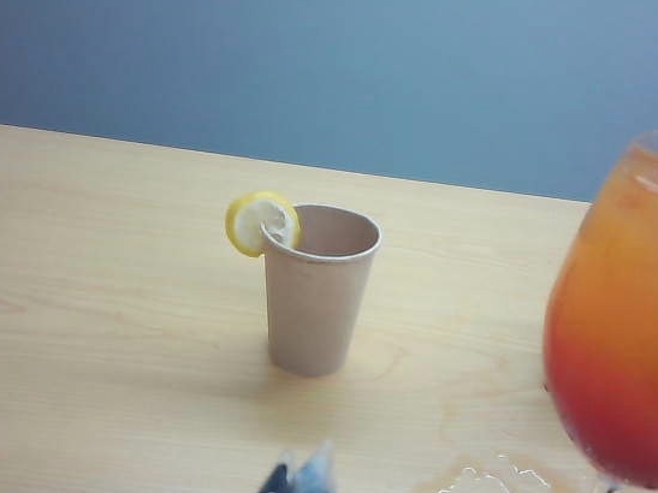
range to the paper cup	31.4 cm.
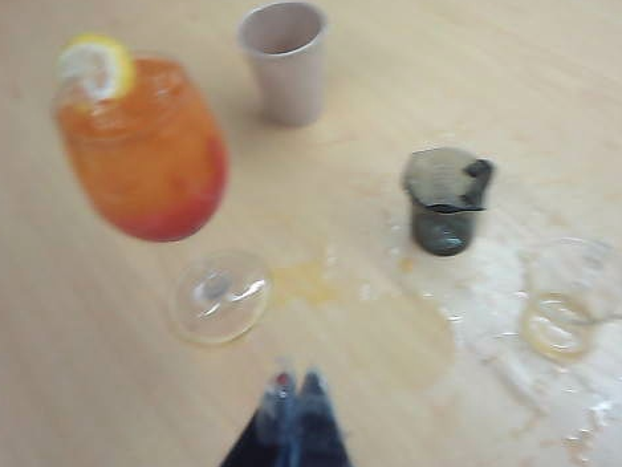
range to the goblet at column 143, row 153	28.4 cm.
